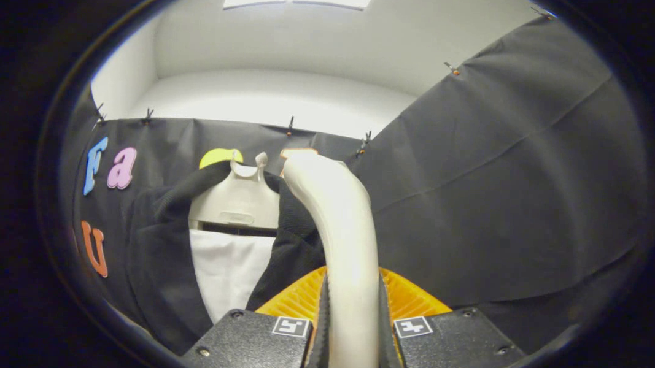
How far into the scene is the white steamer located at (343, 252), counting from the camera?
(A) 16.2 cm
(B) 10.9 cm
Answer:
B
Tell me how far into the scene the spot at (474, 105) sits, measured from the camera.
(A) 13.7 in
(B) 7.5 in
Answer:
A
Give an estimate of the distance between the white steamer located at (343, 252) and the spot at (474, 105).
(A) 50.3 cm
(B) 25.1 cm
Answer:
A
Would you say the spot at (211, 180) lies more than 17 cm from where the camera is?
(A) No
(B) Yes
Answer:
B
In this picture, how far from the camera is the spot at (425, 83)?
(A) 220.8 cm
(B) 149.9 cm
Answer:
B
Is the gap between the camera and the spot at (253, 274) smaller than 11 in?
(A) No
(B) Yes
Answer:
B
